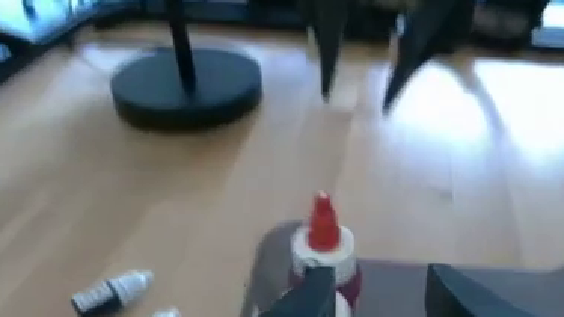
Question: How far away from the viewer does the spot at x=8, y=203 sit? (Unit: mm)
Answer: I'd estimate 406 mm.

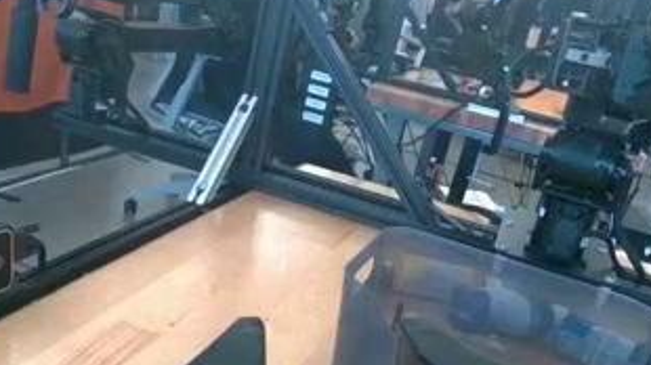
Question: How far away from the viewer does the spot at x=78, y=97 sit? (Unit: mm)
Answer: I'd estimate 869 mm.

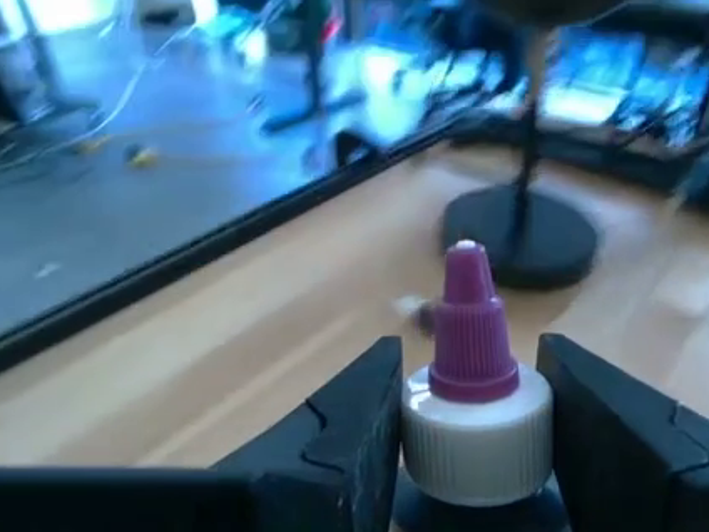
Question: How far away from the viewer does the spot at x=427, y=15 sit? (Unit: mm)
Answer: I'd estimate 3207 mm.

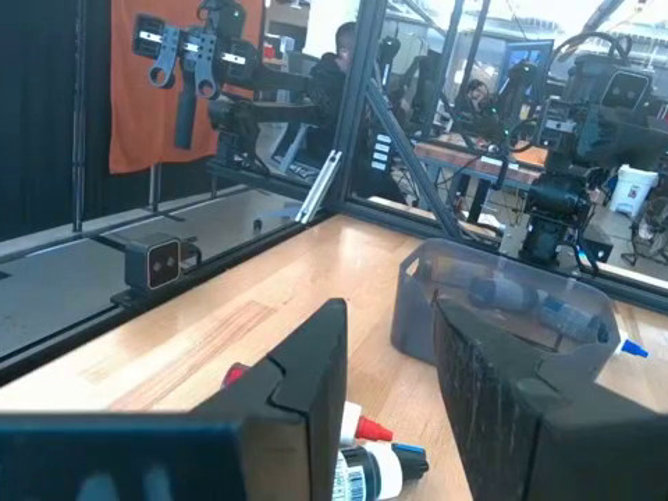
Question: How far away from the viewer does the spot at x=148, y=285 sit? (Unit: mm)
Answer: I'd estimate 409 mm.

